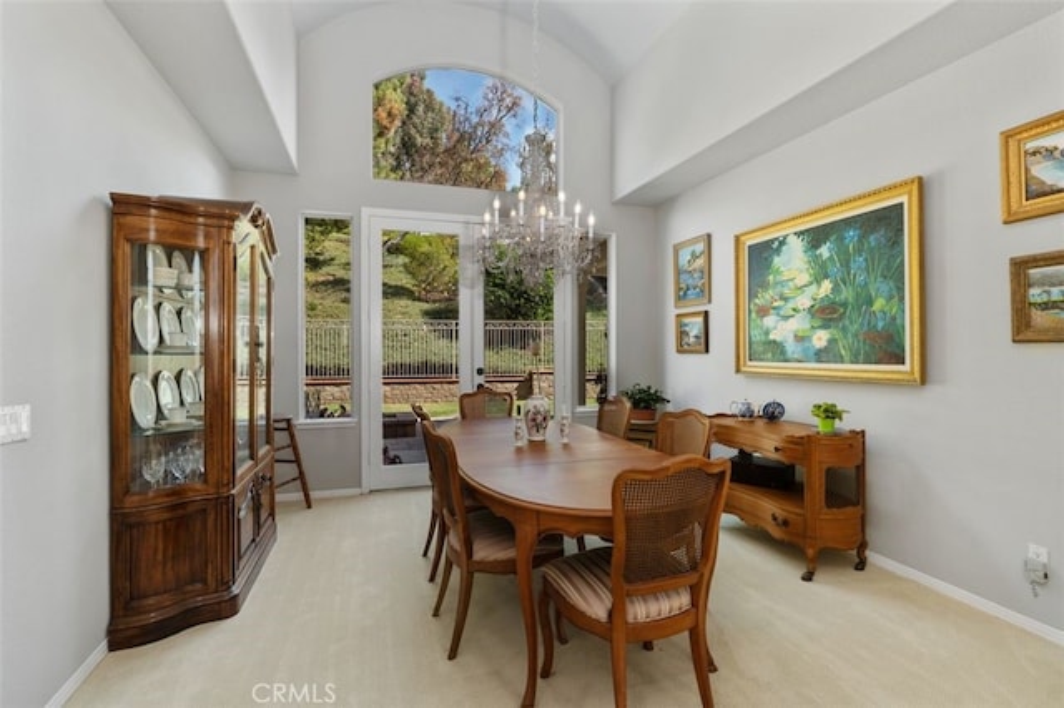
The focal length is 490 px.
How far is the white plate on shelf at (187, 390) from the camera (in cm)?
244.1
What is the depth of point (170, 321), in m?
2.40
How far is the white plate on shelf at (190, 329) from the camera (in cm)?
243.9
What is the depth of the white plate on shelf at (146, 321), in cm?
229.7
